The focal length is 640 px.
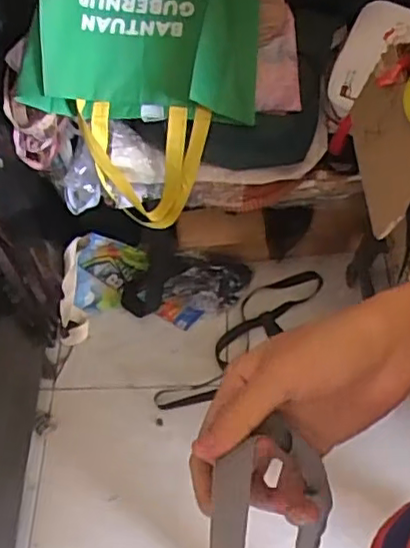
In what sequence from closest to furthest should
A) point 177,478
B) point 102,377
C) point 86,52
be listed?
point 86,52 → point 177,478 → point 102,377

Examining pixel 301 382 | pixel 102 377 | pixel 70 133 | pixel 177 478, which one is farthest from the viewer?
pixel 102 377

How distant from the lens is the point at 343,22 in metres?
1.236

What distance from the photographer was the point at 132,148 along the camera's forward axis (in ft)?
3.735

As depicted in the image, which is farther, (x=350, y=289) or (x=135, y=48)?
(x=350, y=289)

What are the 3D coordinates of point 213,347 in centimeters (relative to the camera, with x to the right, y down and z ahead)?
(2.0, 16.6, 146.2)

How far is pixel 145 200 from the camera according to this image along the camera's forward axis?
47.34 inches

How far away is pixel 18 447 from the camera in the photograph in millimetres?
1452

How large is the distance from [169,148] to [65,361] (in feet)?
1.984

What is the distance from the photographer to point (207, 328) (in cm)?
147.7

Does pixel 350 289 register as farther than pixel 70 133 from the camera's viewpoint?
Yes

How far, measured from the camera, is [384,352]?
31.4 centimetres

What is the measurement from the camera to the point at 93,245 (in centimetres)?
147.0

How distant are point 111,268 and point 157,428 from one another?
393 millimetres

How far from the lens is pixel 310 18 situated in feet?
3.942

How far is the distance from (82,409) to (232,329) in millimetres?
377

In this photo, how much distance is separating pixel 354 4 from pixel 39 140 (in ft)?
2.166

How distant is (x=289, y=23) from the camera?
3.597ft

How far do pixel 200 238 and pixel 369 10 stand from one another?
1.947 ft

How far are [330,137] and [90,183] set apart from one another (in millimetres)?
476

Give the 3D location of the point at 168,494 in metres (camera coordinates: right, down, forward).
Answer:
(-0.072, 0.437, 1.293)

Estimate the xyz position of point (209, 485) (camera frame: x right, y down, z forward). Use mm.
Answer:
(2, 105, 324)

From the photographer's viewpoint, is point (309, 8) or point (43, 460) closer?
point (309, 8)
